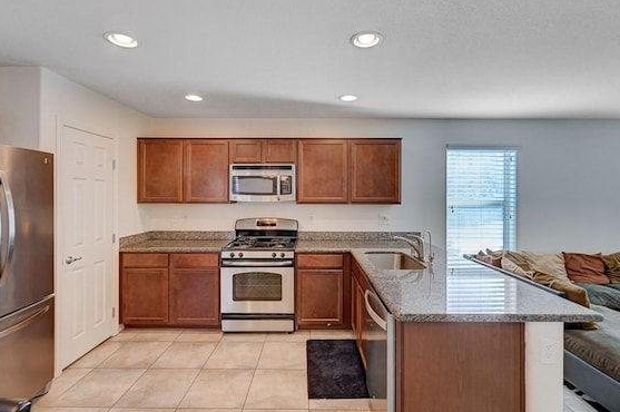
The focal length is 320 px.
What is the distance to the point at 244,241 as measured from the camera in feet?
12.7

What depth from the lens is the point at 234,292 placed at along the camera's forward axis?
348cm

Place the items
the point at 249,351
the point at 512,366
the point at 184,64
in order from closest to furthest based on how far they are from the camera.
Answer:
the point at 512,366 < the point at 184,64 < the point at 249,351

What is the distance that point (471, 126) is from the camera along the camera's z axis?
4208 millimetres

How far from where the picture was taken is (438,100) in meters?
3.34

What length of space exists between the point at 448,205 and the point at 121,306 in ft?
13.2

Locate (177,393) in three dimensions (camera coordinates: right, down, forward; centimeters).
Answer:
(-99, 140, 243)

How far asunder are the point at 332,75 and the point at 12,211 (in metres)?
2.40

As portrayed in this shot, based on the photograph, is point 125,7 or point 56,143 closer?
point 125,7

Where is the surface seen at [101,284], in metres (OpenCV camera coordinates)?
(-2.05, 0.77, 3.14)

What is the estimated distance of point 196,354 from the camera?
9.91ft

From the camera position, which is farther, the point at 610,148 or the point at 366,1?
the point at 610,148

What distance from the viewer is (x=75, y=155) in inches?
108

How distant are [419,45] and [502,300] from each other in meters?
1.60

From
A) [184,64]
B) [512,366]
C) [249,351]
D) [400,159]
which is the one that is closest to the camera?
[512,366]

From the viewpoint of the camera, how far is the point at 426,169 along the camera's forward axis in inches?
165

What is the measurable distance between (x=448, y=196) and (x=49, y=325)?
168 inches

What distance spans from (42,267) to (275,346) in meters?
2.05

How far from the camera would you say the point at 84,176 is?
2.87 meters

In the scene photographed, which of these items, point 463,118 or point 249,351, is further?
point 463,118

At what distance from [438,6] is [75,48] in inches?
89.6

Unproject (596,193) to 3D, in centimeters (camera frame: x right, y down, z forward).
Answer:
(366, -17, 429)

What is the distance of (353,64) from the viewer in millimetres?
2385
